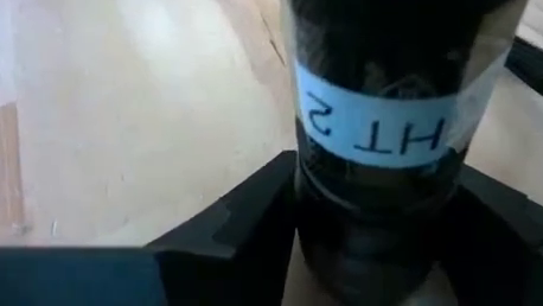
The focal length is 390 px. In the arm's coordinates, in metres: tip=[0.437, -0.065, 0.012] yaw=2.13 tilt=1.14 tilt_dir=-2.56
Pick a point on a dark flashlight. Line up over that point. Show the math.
Dark flashlight: pixel (384, 119)
Spot straight below the gripper: (361, 179)
Error right in the picture ≈ 0.001 m
Error up in the picture ≈ -0.028 m (measured in the arm's xy plane; from this camera angle, the point appears above the landing spot)
Picture right, in the arm's axes = (cos(yaw), sin(yaw)) = (cos(2.13), sin(2.13)) = (-0.531, 0.848)
Picture up, in the arm's axes = (-sin(yaw), cos(yaw)) = (-0.848, -0.531)
Move = error right * picture right + error up * picture up = 0.001 * (-0.531, 0.848) + (-0.028) * (-0.848, -0.531) = (0.023, 0.016) m
Target = tip + move = (0.437, -0.065) + (0.023, 0.016) = (0.460, -0.049) m
Distance to move = sqrt(0.023^2 + 0.016^2) = 0.028 m
Lined up before moving (within 0.02 m)? 0.028 >= 0.02, so no
